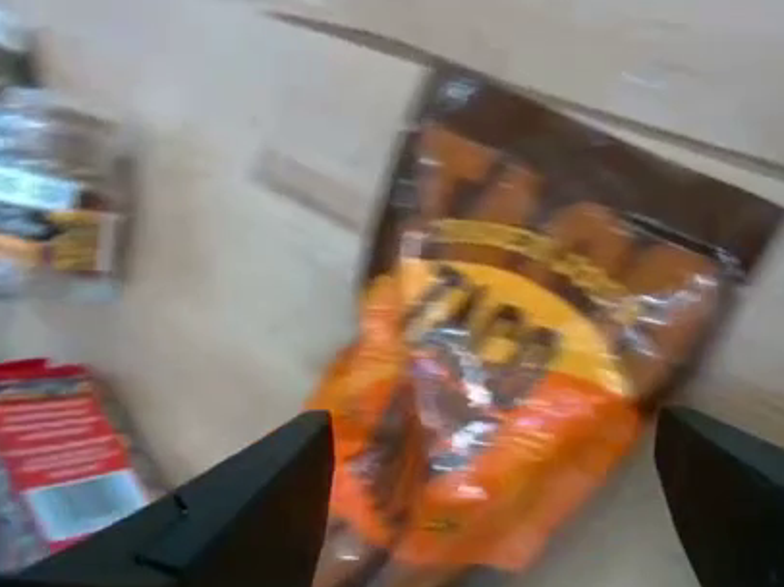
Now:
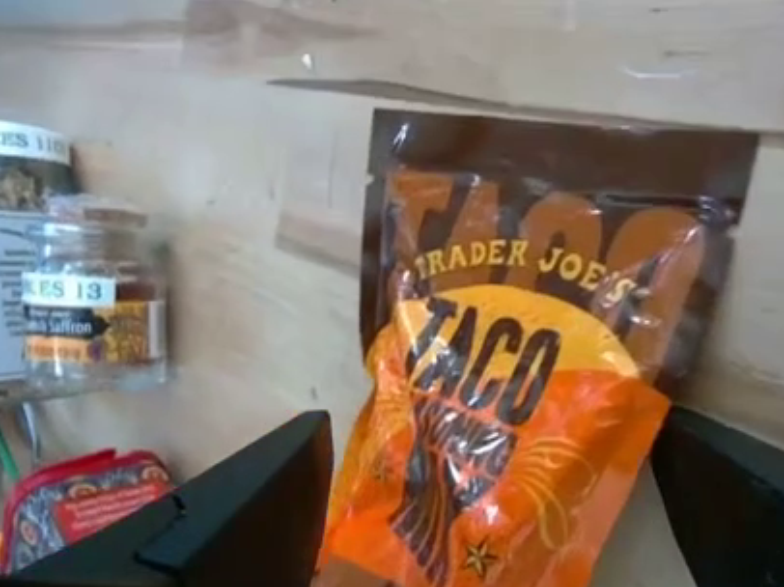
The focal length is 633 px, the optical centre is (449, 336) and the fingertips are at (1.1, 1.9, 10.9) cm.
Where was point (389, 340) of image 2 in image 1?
[385, 292]
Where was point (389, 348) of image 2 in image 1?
[384, 299]
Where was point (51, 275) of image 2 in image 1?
[3, 169]
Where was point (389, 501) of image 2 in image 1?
[353, 442]
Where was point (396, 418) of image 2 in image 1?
[379, 367]
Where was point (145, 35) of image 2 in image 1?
out of view
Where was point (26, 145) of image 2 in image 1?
out of view
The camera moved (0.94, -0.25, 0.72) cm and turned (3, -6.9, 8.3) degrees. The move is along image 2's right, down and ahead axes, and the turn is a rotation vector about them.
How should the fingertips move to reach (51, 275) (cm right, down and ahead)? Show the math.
In image 1: (3, 169)
Lens distortion: small
With the camera's turn undone = (3, 169) rotated by (-3, 6.9, -8.3) degrees = (97, 270)
Parallax in x = 97 - 51 = 46 px
Pixels from centre = 97 - 449 = -352 px
Depth = (focal length * move right - pixels from centre * move ahead) / parallax = (633 * 0.94 - (-352) * 0.72) / 46 = (595.02 - (-253.44)) / 46 = 848.46 / 46 = 18.4 cm
Right of the camera = (x - centre x) * depth / focal length = (51 - 449) * 18.4 / 633 = -11.6 cm
Down from the camera = (y - centre y) * depth / focal length = (275 - 336) * 18.4 / 633 = -1.8 cm
From the fingertips = (right, down, depth) - fingertips = (-11.6, -1.8, 18.4) - (1.1, 1.9, 10.9) = (-12.7, -3.7, 7.5) cm
Is that point where the fingertips would close? no
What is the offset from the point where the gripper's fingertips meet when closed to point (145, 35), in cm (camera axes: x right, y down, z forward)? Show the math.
In image 1: out of view, so can't triangulate
Estimated depth ≈ 21.5 cm
Right of the camera ≈ -10.5 cm
Down from the camera ≈ -10.3 cm
From the fingertips = (right, down, depth) - fingertips = (-10.5, -10.3, 21.5) - (1.1, 1.9, 10.9) = (-11.6, -12.2, 10.6) cm
Is that point where the fingertips would close? no
